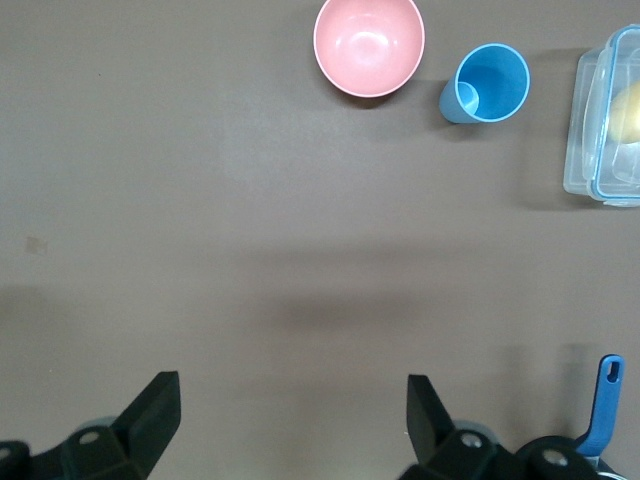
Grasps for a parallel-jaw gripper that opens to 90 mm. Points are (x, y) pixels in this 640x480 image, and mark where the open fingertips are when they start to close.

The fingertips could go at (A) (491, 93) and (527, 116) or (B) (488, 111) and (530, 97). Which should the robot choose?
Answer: A

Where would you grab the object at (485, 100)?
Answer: [[452, 133], [476, 102]]

